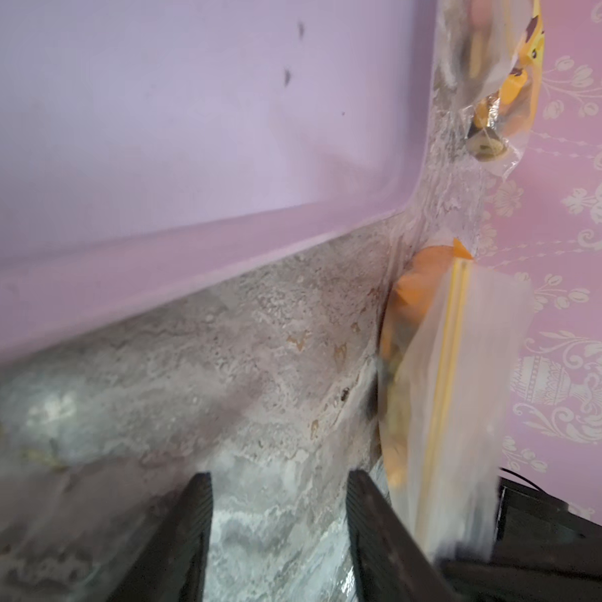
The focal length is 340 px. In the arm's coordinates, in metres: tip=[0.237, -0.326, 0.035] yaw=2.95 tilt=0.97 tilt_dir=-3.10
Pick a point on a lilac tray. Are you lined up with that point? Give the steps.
Lilac tray: at (62, 159)
Going straight down, the gripper lands at: (226, 454)
Offset right in the image ~ -0.036 m
Offset up in the image ~ 0.080 m
Image right, in the arm's axes = (cos(yaw), sin(yaw)) = (cos(2.95), sin(2.95)) = (-0.982, 0.190)
Image up, in the arm's axes = (-sin(yaw), cos(yaw)) = (-0.190, -0.982)
Move = offset right * image right + offset up * image up = -0.036 * (-0.982, 0.190) + 0.080 * (-0.190, -0.982) = (0.020, -0.085) m
New position = tip + move = (0.237, -0.326) + (0.020, -0.085) = (0.257, -0.411) m
Length of the move = sqrt(0.020**2 + (-0.085)**2) = 0.087 m
Lined up (within 0.02 m)? 0.087 >= 0.02, so no
